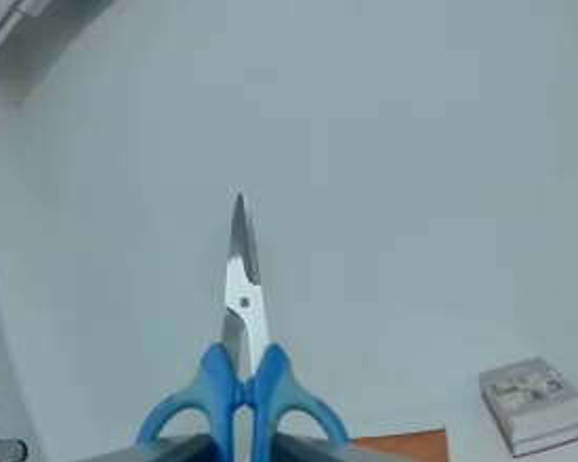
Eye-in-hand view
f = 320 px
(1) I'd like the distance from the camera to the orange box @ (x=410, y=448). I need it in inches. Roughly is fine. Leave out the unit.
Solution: 21
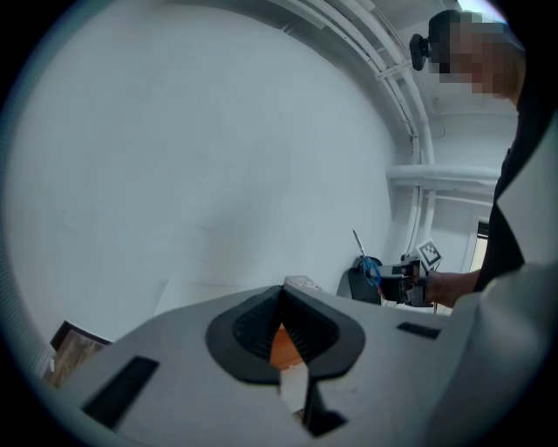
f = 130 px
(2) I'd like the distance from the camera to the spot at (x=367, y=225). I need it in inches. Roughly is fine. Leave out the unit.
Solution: 45
